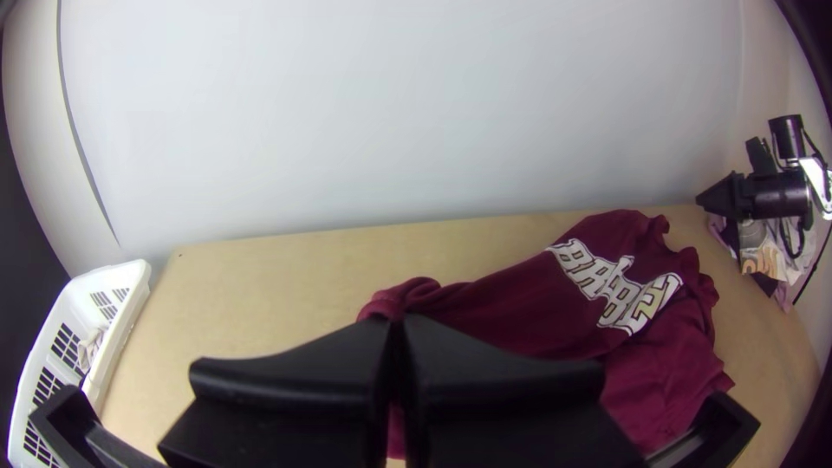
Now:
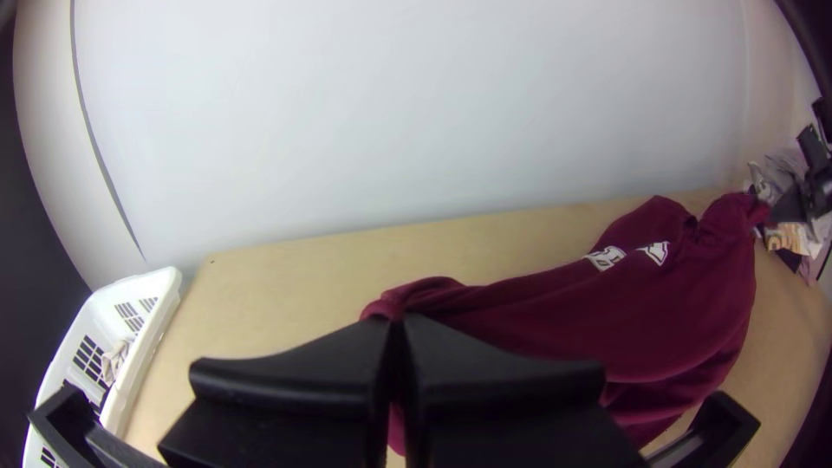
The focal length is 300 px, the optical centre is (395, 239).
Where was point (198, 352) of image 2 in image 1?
[167, 344]
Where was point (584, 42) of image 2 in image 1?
[564, 49]
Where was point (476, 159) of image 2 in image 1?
[443, 162]
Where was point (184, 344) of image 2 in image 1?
[153, 335]
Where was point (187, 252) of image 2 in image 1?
[160, 243]
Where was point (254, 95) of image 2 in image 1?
[227, 91]
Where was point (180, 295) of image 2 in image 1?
[150, 287]
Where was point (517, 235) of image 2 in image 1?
[476, 241]
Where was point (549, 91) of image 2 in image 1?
[523, 97]
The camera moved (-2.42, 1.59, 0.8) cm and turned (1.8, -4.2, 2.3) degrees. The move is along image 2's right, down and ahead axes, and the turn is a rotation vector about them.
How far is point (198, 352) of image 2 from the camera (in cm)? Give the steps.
Match in image 1: (167, 344)
Lens distortion: too large to triangulate
Depth by eye: about 26.8 cm
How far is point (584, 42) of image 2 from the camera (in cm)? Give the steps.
Match in image 1: (564, 49)
Lens distortion: too large to triangulate
Depth by eye: about 35.1 cm
